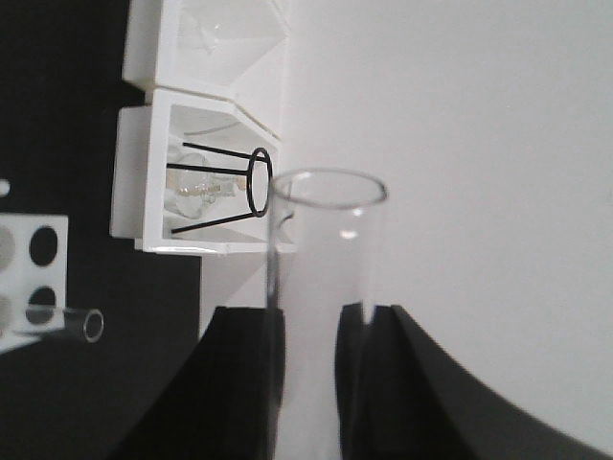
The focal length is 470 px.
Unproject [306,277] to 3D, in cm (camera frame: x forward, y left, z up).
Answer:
(10.9, 0.0, -1.4)

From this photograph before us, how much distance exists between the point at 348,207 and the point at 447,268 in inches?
21.50

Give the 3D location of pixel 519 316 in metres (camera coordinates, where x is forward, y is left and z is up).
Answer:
(0.600, -0.267, -0.128)

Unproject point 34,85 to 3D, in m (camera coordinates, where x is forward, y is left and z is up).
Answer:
(0.345, 0.196, 0.094)

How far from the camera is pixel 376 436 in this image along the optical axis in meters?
0.074

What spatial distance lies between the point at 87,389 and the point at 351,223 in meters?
0.389

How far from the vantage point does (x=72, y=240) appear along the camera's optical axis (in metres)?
0.391

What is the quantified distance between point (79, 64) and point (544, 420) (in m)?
0.652

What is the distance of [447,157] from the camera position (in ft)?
2.048

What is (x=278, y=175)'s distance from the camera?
654 mm

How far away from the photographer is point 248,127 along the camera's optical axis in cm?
55.7

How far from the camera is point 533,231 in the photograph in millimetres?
600

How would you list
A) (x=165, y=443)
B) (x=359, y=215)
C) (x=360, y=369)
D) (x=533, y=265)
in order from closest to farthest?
(x=165, y=443), (x=360, y=369), (x=359, y=215), (x=533, y=265)

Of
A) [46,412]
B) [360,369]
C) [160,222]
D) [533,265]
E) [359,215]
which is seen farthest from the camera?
[533,265]

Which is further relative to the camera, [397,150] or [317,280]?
[397,150]

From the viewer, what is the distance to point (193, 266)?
64.4 centimetres

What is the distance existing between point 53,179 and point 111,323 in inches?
6.08

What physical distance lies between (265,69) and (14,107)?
1.315 ft

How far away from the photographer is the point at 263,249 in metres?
0.613

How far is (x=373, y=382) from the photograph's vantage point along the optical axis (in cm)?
8.7

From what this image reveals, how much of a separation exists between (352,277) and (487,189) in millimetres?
543

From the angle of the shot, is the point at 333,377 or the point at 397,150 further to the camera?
the point at 397,150
